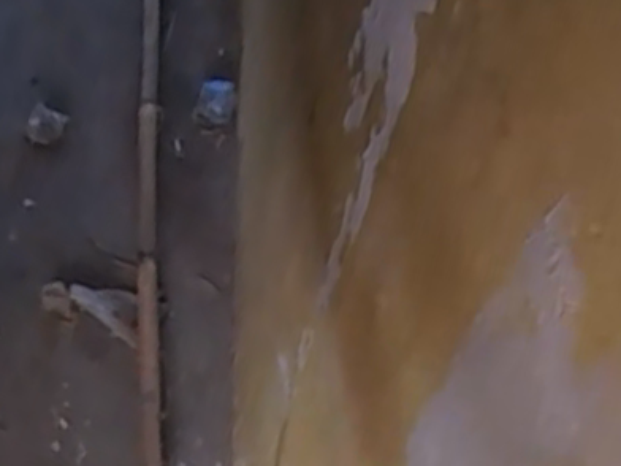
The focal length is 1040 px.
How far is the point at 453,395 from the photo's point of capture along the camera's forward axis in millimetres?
726

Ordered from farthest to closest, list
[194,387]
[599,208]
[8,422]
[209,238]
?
1. [209,238]
2. [194,387]
3. [8,422]
4. [599,208]

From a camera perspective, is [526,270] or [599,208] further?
[526,270]

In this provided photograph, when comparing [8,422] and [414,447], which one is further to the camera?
[8,422]

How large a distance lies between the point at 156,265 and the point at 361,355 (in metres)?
0.870

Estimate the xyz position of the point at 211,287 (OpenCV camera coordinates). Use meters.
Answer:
(-0.173, 0.095, 1.799)

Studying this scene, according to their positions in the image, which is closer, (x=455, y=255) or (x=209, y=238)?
(x=455, y=255)

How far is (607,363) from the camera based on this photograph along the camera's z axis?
525 millimetres

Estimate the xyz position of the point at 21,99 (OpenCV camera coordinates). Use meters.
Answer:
(-0.564, -0.261, 1.976)

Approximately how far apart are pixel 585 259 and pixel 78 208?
1436 millimetres

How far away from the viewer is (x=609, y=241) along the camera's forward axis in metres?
0.533

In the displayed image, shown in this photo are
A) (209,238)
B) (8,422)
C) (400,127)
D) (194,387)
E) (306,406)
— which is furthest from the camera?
(209,238)

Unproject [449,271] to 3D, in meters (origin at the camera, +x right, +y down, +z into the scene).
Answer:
(0.099, 0.028, 0.761)

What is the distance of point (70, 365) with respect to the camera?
1684 millimetres

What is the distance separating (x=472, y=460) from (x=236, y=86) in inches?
57.91

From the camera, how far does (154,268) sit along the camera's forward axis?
178.8 centimetres

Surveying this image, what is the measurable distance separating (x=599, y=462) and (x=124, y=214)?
4.685ft

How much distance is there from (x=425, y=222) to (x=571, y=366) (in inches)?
11.64

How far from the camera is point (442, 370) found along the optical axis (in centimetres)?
75.4

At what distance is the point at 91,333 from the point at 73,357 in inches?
2.10

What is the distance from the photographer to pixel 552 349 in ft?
1.898

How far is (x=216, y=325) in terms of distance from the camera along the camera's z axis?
176.0cm

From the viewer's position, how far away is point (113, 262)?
180.4cm
